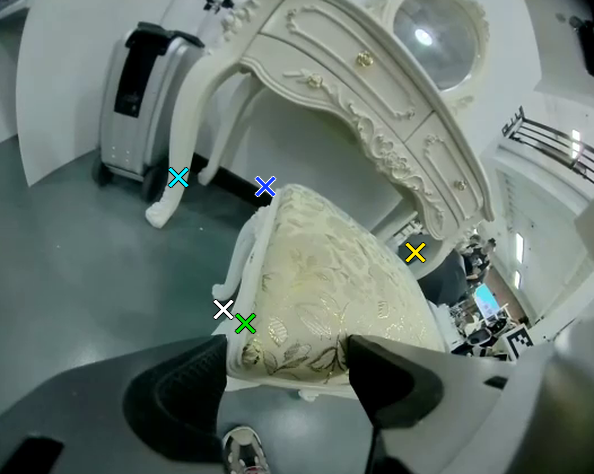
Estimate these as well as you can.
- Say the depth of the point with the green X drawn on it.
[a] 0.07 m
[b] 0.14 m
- a
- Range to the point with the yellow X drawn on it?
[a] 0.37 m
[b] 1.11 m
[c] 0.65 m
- c
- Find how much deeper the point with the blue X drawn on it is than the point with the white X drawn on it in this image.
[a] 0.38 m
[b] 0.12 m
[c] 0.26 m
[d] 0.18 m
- a
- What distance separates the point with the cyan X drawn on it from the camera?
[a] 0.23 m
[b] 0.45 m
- b
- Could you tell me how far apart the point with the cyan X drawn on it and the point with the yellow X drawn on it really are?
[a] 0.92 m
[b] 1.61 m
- a
